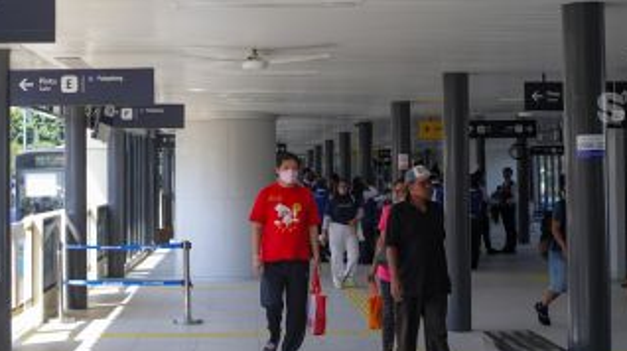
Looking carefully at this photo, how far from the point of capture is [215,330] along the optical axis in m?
12.3

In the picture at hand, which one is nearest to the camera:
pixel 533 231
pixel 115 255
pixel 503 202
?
pixel 115 255

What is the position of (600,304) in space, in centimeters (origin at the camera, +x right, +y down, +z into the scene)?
(196, 88, 775)

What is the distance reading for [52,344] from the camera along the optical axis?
11.3 meters

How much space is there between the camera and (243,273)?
18.9m

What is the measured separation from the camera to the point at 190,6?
8.21m

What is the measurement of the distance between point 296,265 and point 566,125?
115 inches

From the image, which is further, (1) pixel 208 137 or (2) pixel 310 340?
(1) pixel 208 137

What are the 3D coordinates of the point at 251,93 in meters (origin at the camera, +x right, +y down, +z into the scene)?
(-0.95, -1.26, 16.98)

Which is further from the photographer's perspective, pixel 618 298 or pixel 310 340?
pixel 618 298

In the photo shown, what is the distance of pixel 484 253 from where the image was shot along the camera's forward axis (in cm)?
2298

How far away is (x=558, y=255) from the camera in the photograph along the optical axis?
39.7ft

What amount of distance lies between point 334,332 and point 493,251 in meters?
12.2

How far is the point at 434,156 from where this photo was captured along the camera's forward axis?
129 ft

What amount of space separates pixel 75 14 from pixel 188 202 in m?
10.7

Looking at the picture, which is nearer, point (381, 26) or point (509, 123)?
point (381, 26)

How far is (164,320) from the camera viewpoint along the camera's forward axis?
13065mm

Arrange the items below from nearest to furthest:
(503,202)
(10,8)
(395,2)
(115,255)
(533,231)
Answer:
1. (10,8)
2. (395,2)
3. (115,255)
4. (503,202)
5. (533,231)

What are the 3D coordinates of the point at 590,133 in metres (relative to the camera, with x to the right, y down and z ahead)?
(1.91, -0.30, 7.74)

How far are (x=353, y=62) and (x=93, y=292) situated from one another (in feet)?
19.8

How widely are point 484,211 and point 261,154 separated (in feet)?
14.5

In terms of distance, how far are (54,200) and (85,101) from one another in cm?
2179

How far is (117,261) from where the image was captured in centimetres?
1812
